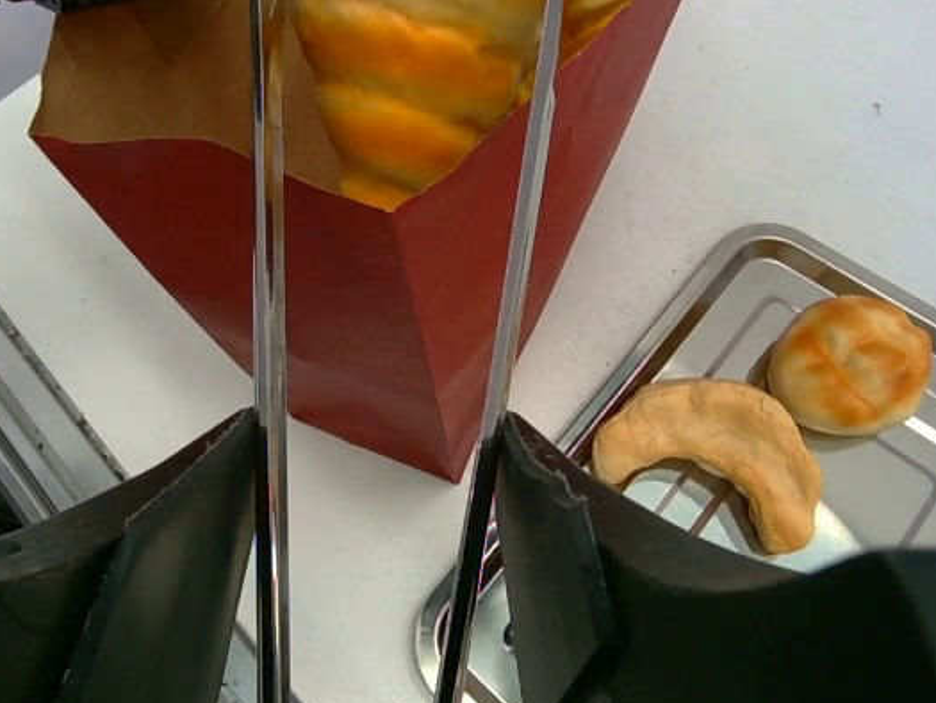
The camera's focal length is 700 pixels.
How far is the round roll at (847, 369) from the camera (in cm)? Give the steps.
True size ≈ 7.6 cm
Edges: (847, 295), (847, 436)
Size in the image = 436 - 295 = 141 px
Distance = focal length * true size / size in the image = 700 * 7.6 / 141 = 37.7 cm
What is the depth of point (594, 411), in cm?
40.9
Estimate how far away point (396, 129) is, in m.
0.198
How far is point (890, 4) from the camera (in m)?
0.508
